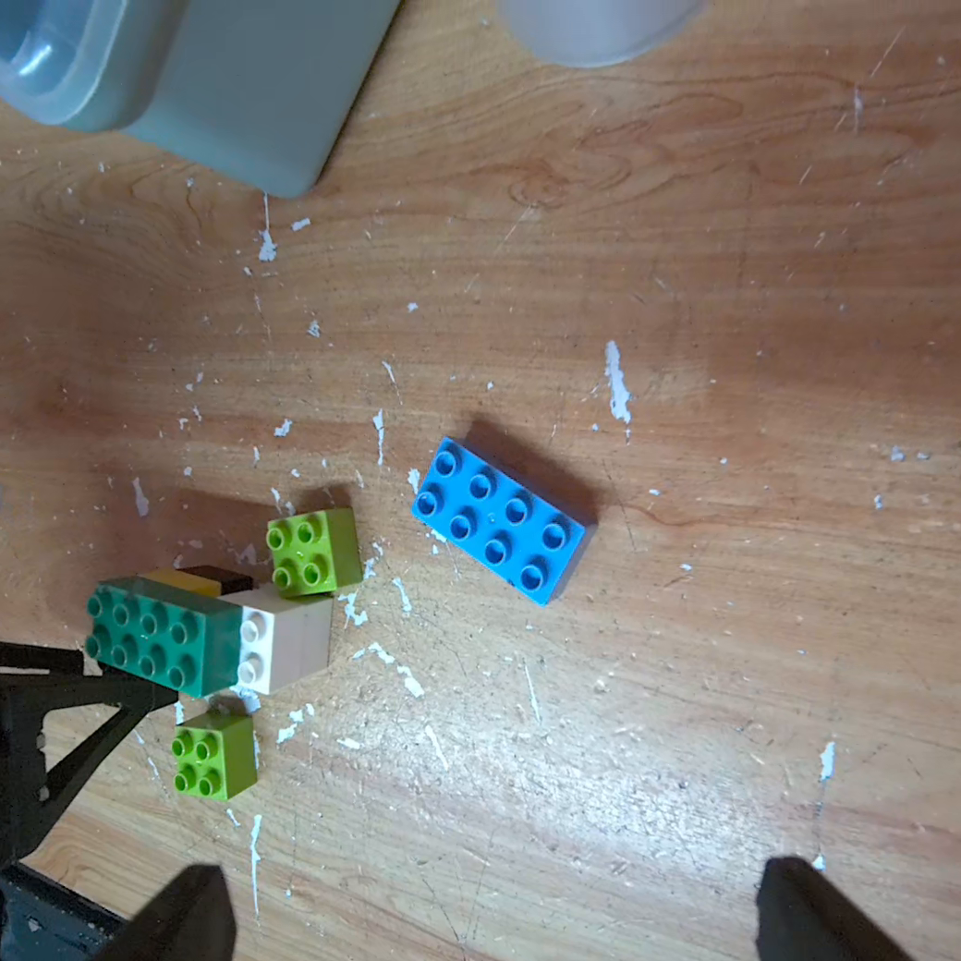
Prompt: Along the gripper's pointing direction, would the white leg at (293,638) lie beyond a 7 centimetres advance?
Response: yep

Prompt: Could you tell me how far to the left or right the dark green body brick at (157,629) is from the fingers? Answer in centimeters. Roughly is fine. Spell it out.
Response: left: fourteen centimetres

Prompt: How far are you from the blue brick at (501,518)? Measure from the fingertips. Answer in centimeters. Roughly is fine. Spell it out.
Response: fourteen centimetres

